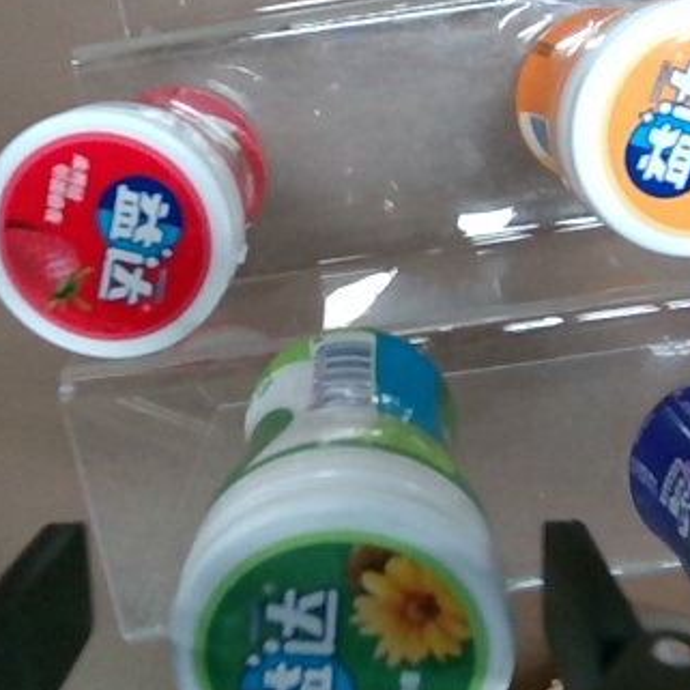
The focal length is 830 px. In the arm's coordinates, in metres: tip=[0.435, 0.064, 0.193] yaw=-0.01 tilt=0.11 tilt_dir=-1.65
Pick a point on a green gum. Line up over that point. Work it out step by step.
Green gum: pixel (340, 583)
Spot straight below the gripper: (323, 535)
Error right in the picture: about 0.005 m
Error up in the picture: about 0.010 m, ignoring height (the point only appears below the landing spot because of the viewpoint)
Picture right, in the arm's axes = (cos(yaw), sin(yaw)) = (cos(-0.01), sin(-0.01)) = (1.000, -0.010)
Picture up, in the arm's axes = (-sin(yaw), cos(yaw)) = (0.010, 1.000)
Move = error right * picture right + error up * picture up = 0.005 * (1.000, -0.010) + 0.010 * (0.010, 1.000) = (0.005, 0.010) m
New position = tip + move = (0.435, 0.064) + (0.005, 0.010) = (0.440, 0.074) m
Distance to move = sqrt(0.005^2 + 0.010^2) = 0.011 m
Lined up to begin with (within 0.02 m)? 0.011 < 0.02, so yes
